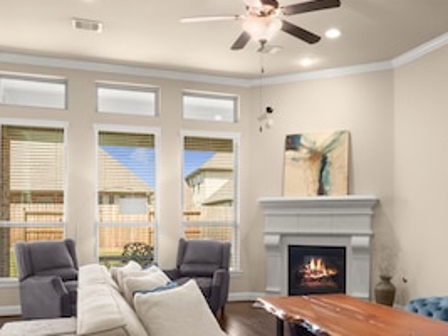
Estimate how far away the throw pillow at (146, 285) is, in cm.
266.6
